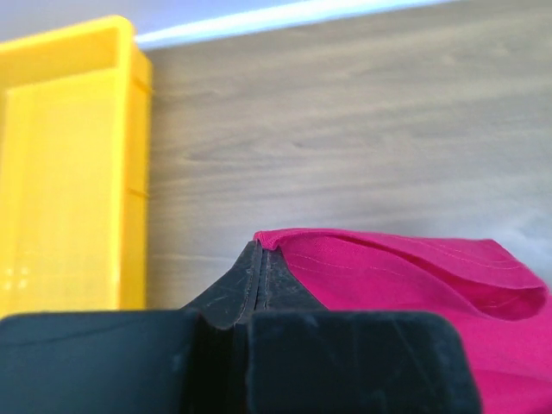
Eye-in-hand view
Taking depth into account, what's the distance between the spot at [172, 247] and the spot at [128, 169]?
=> 3.7in.
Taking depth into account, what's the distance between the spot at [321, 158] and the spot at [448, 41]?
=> 6.7in.
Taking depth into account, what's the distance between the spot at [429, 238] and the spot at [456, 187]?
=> 2.2in.
